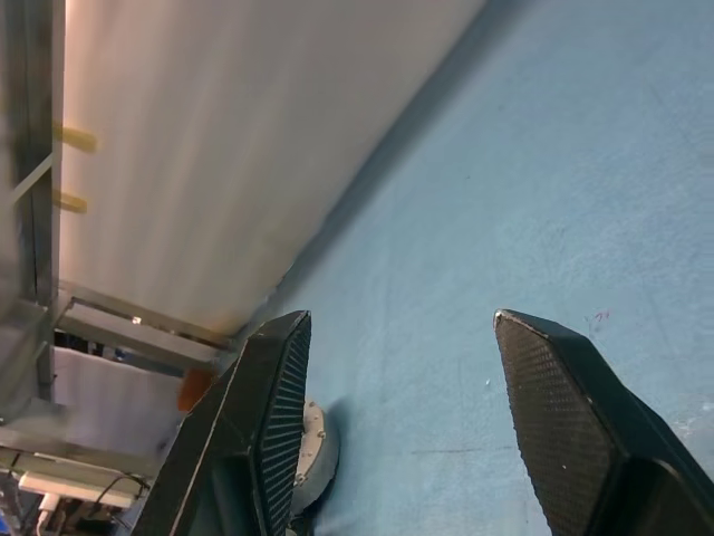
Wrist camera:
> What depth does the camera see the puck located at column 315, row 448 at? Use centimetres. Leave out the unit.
33.5
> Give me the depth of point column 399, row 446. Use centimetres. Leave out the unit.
29.1
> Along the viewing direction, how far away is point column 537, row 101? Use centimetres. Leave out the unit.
31.0
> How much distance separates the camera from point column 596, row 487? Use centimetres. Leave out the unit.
6.4
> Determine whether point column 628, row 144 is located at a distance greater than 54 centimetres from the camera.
no
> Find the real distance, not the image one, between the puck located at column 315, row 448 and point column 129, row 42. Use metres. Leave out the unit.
0.550
